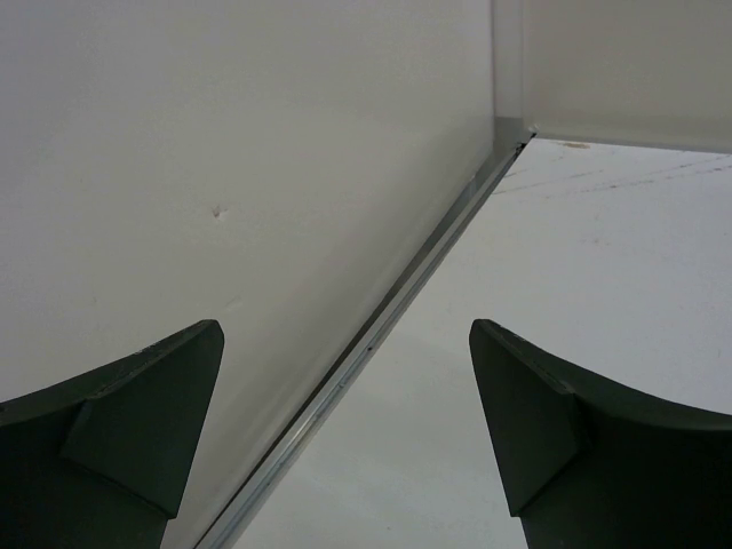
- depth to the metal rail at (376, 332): 42 cm
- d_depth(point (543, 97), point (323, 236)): 18 cm
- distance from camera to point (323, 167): 37 cm
